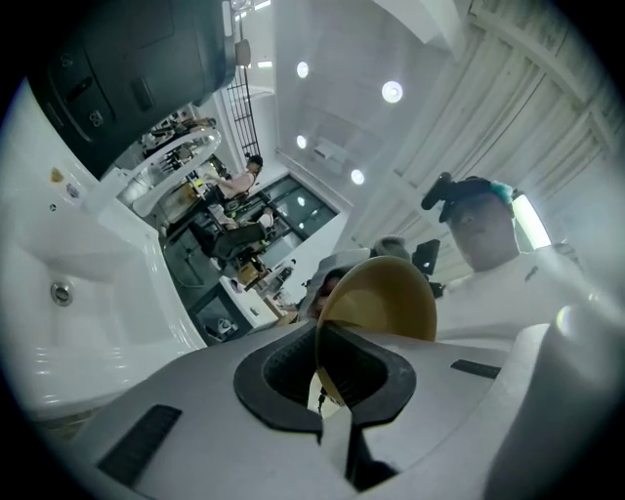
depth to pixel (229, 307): 0.865 m
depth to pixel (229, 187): 1.684 m
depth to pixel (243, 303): 0.934 m
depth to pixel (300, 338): 0.078 m
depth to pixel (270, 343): 0.068 m
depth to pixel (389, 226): 2.360 m
